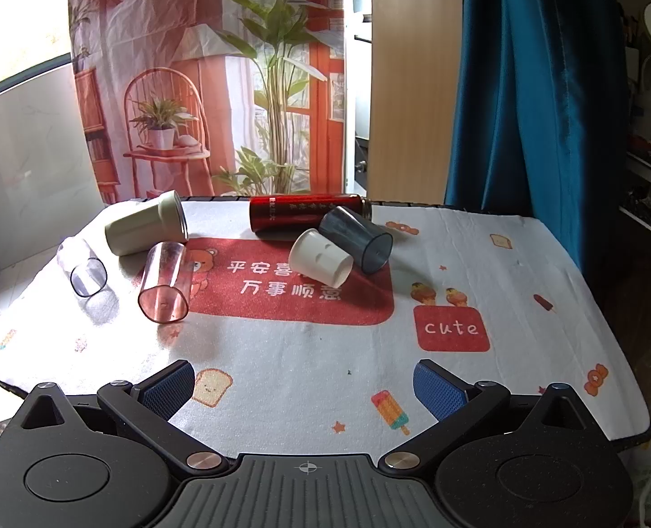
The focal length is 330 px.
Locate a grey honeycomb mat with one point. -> This image doesn't seem to have a grey honeycomb mat in it.
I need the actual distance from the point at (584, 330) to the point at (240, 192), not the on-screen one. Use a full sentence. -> A straight line from the point at (584, 330) to the point at (240, 192) would be 110.6 centimetres long.
